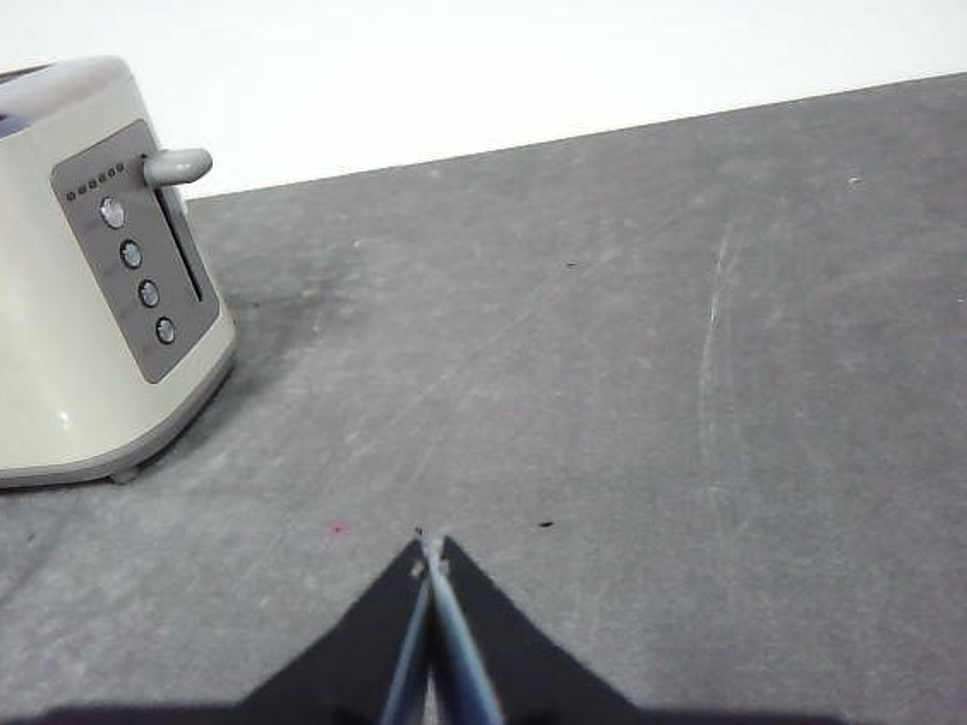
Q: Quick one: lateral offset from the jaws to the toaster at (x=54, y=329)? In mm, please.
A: 166 mm to the left.
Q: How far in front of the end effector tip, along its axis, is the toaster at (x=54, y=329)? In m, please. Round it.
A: 0.23 m.
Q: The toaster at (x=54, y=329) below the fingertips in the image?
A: No.
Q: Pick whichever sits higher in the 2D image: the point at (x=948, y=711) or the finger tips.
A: The finger tips.
